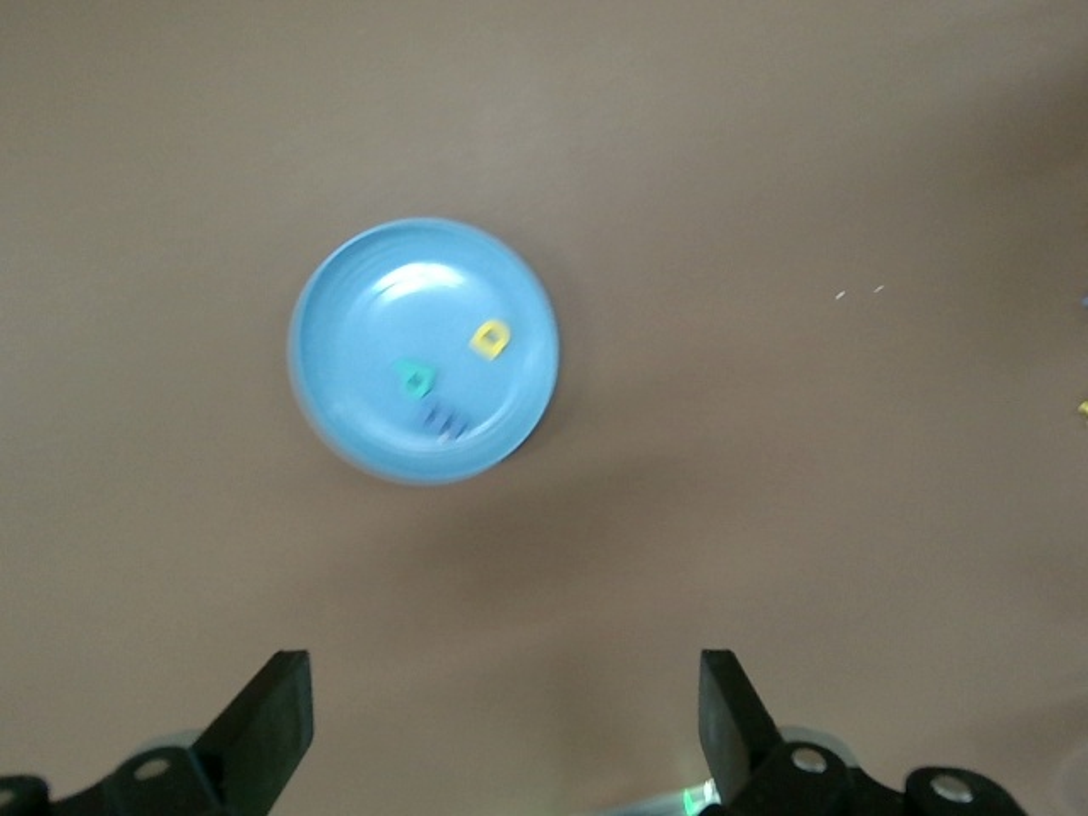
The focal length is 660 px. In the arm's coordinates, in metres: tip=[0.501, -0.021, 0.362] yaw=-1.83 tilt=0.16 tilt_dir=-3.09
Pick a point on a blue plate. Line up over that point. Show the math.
Blue plate: at (425, 349)
Where the gripper would land: (512, 383)
Error right in the image ≈ -0.066 m
Error up in the image ≈ 0.028 m
Image right, in the arm's axes = (cos(yaw), sin(yaw)) = (cos(-1.83), sin(-1.83)) = (-0.256, -0.967)
Image up, in the arm's axes = (-sin(yaw), cos(yaw)) = (0.967, -0.256)
Move = error right × image right + error up × image up = -0.066 × (-0.256, -0.967) + 0.028 × (0.967, -0.256) = (0.044, 0.057) m
New position = tip + move = (0.501, -0.021) + (0.044, 0.057) = (0.545, 0.036) m
Distance to move = √(0.044² + 0.057²) = 0.072 m
Lined up to begin with (within 0.02 m)? 0.072 ≥ 0.02, so no
